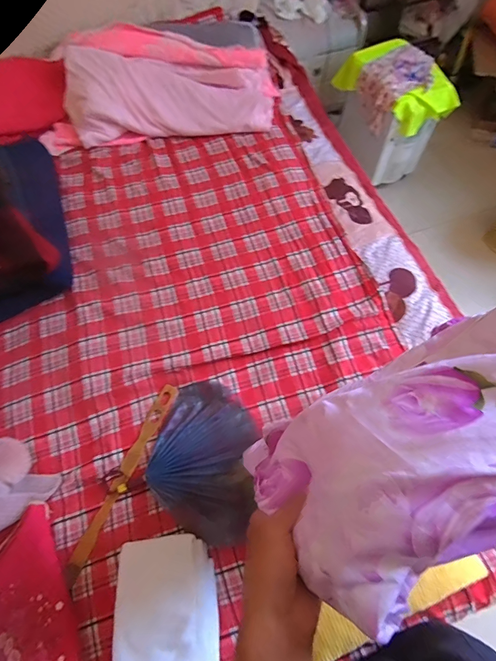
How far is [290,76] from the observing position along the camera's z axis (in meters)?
1.421

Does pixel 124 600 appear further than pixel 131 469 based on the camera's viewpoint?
No

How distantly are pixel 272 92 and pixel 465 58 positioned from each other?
1212mm

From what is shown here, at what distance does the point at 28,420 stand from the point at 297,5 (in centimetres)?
197.4

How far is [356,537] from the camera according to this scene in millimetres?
255

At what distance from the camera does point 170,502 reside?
0.821m

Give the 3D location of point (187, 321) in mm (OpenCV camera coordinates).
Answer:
(-166, -26, 1021)

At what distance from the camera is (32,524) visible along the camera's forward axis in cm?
83.2

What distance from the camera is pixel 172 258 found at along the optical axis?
1.101 meters

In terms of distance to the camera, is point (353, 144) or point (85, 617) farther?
point (353, 144)

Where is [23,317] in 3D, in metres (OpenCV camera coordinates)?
(-0.625, -0.037, 1.039)

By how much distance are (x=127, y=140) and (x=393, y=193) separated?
1324 millimetres

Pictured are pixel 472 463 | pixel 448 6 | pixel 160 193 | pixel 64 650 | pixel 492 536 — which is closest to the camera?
pixel 472 463

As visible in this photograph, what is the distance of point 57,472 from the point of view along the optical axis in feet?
2.905

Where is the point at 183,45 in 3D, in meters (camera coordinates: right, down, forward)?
(-0.232, -1.027, 1.343)

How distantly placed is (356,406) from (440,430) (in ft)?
0.285

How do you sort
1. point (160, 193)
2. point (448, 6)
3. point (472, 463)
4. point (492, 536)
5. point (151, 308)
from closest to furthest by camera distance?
point (472, 463) → point (492, 536) → point (151, 308) → point (160, 193) → point (448, 6)

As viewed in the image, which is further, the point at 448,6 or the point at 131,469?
the point at 448,6

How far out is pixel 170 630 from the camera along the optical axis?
68.7 cm

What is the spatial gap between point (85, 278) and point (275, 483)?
920 millimetres

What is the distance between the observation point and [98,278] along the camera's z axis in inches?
42.47

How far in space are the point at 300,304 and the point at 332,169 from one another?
519mm

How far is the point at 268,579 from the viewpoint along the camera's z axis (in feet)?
0.949
